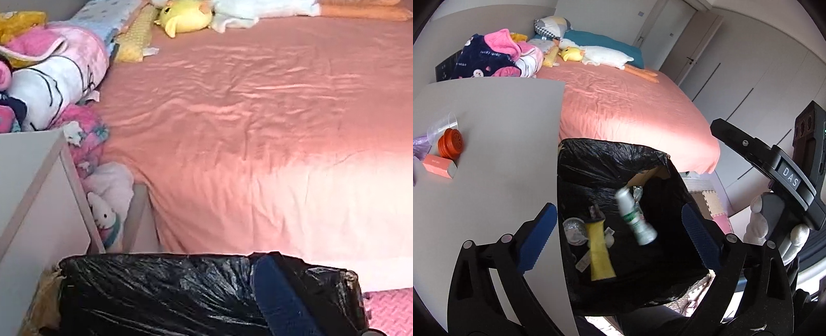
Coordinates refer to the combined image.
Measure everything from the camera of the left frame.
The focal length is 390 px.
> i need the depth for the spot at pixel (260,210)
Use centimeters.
85.7
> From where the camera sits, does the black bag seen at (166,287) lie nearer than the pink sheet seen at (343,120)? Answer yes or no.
Yes
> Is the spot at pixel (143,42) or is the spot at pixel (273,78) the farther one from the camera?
spot at pixel (143,42)
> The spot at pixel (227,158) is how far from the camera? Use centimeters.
84.5
